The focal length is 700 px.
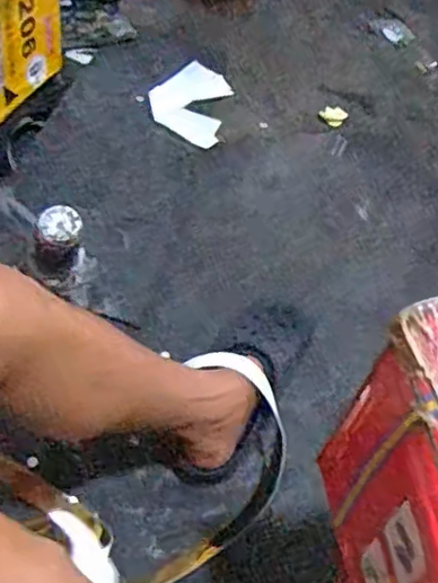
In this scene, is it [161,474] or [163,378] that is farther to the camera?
[161,474]

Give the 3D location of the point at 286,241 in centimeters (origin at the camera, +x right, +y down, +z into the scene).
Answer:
(9.5, -7.2, 100.4)

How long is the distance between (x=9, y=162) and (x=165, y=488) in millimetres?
490

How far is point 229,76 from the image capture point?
124.0cm

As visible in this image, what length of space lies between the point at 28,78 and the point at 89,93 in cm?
9.4

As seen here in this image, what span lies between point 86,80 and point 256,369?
22.92 inches

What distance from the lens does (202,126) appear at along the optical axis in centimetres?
113.6

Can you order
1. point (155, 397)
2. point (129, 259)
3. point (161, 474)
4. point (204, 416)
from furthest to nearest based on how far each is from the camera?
1. point (129, 259)
2. point (161, 474)
3. point (204, 416)
4. point (155, 397)

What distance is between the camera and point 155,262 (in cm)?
97.3

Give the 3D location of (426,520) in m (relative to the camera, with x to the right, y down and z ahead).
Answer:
(0.110, 0.122, 0.383)

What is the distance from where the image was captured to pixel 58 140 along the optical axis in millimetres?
973

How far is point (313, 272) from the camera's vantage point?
0.990 m

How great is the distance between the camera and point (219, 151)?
1057mm

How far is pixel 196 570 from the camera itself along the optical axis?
743mm

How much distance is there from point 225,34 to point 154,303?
21.57 inches

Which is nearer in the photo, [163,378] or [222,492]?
[163,378]

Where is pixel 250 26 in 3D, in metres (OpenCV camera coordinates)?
(0.054, -0.477, 1.237)

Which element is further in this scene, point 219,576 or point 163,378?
point 219,576

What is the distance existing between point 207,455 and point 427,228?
509 mm

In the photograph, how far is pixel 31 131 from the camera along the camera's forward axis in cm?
95.9

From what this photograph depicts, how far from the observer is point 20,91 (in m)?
1.020

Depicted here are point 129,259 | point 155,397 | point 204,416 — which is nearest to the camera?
point 155,397

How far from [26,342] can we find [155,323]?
47.0 centimetres
